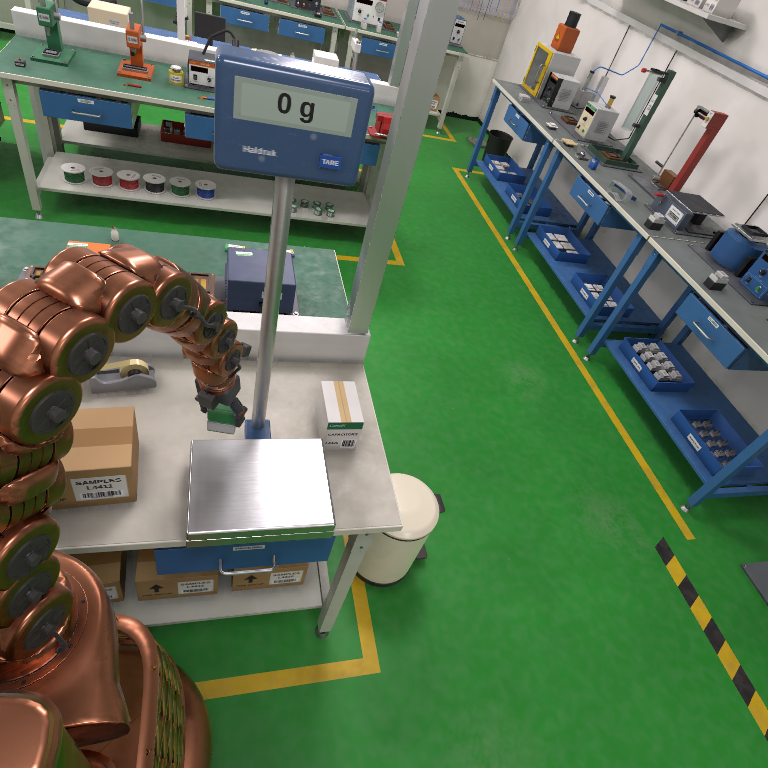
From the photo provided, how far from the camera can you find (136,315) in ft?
1.961

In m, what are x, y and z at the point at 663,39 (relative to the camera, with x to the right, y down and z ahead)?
(1.863, -2.296, 3.534)

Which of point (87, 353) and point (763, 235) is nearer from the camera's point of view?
point (87, 353)

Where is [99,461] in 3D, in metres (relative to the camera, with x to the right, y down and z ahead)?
(-0.557, 0.152, 1.037)

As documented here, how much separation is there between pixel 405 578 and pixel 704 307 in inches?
71.99

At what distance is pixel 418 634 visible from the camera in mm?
1833

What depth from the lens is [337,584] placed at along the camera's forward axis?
1474mm

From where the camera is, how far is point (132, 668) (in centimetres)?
139.3

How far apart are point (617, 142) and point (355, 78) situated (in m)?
3.811

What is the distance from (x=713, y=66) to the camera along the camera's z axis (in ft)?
10.408

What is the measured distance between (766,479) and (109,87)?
3.728 meters

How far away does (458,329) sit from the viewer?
10.338 ft

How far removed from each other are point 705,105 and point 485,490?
9.189ft

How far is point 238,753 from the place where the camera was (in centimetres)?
148.3

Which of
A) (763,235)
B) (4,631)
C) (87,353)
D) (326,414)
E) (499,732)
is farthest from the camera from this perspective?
(763,235)

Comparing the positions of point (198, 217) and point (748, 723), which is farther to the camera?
point (198, 217)

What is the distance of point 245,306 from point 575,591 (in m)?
1.656

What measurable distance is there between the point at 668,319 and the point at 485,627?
2.415m

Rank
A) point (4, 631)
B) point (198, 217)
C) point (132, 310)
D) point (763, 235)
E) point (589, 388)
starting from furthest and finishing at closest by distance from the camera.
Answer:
point (198, 217)
point (589, 388)
point (763, 235)
point (4, 631)
point (132, 310)

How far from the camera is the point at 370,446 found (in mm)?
1394

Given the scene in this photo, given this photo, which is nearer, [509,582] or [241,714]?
[241,714]

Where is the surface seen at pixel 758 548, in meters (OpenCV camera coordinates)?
(1.758, 0.772, 2.489)

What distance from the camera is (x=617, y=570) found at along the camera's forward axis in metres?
2.215
